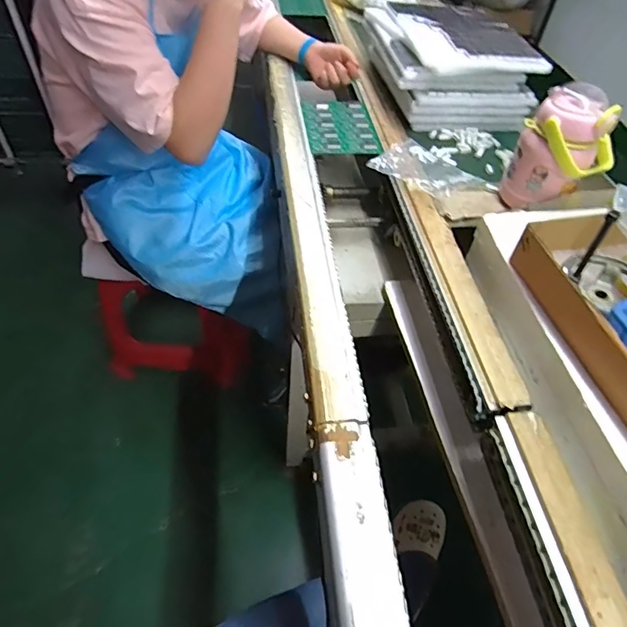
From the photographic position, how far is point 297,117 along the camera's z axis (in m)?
0.860

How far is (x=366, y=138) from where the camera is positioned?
0.830m

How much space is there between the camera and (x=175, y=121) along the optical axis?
683 mm

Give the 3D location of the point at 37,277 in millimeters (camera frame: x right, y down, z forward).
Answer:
(-843, -111, 1439)

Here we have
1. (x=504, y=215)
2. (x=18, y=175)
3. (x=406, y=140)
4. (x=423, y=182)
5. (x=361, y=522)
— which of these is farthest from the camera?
(x=18, y=175)

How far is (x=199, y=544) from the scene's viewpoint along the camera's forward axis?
1.145 metres

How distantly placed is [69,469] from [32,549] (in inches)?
7.48

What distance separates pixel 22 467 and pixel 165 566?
464 mm

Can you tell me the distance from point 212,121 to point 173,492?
36.05 inches

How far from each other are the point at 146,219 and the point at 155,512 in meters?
0.734

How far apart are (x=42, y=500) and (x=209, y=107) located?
1.071 metres

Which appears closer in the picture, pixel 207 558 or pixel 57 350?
pixel 207 558

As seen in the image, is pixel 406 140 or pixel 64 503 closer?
pixel 406 140

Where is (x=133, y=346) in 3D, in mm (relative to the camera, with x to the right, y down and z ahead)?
(-507, 94, 1323)

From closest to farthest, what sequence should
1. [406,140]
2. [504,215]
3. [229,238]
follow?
[504,215]
[406,140]
[229,238]

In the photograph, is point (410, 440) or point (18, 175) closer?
point (410, 440)

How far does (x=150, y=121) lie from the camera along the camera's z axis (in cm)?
69.5

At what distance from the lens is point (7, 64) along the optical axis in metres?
1.593

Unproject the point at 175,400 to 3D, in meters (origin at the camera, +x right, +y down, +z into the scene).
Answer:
(-0.382, 0.241, 1.300)

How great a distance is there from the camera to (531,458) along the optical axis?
0.428 metres

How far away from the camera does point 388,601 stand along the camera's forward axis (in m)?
0.349

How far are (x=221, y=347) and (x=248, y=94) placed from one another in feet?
2.159

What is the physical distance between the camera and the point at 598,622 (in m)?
0.348
